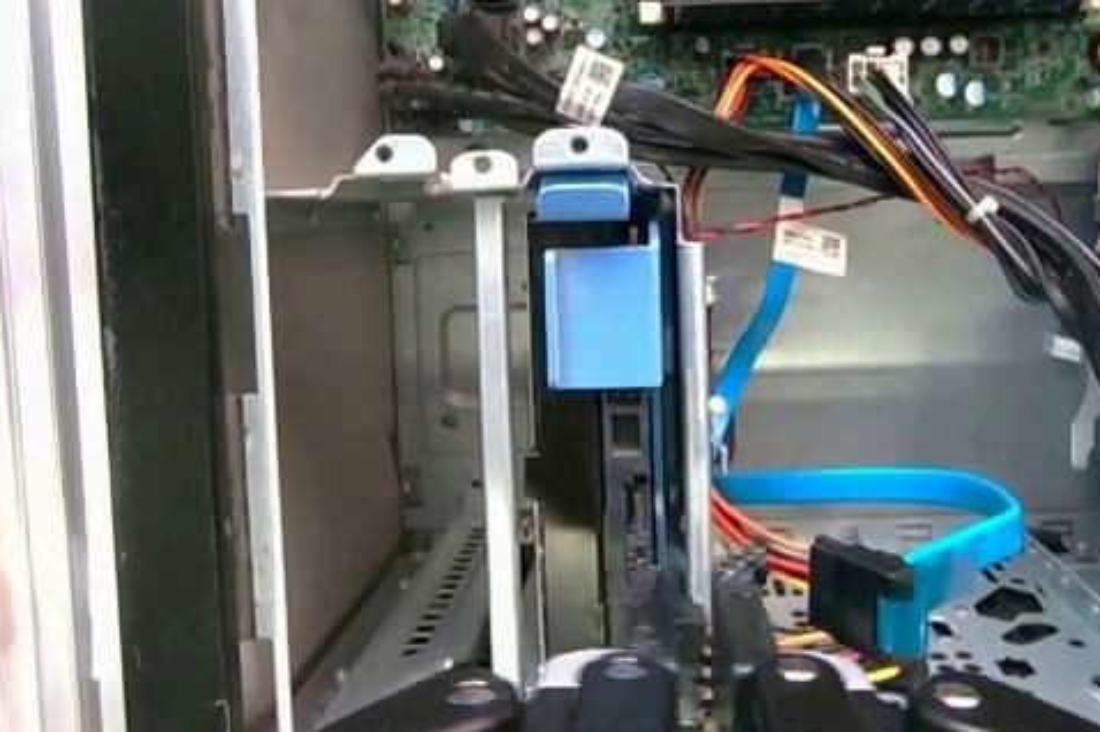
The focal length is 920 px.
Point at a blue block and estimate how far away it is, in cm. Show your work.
Position in the image: (604, 291)
Edges: (602, 248), (605, 389)
Size in pixels = √((605 − 602)² + (389 − 248)²) = 141 px
Physical size ≈ 2.6 cm
Distance from the camera = focal length × physical size ÷ size in pixels = 920 × 2.6 ÷ 141 = 17.0 cm
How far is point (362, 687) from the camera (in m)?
0.206
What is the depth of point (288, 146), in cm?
22.9
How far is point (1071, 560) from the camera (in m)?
0.312
